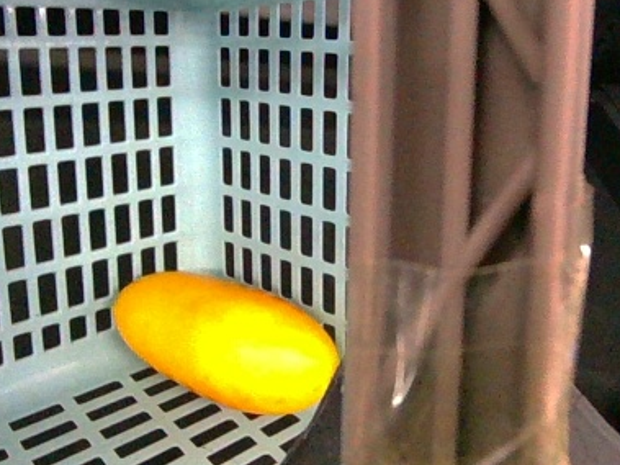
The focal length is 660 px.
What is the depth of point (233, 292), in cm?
34.1
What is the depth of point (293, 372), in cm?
30.9
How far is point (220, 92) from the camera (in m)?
0.358
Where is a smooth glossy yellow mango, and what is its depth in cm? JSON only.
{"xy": [224, 338], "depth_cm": 31.6}
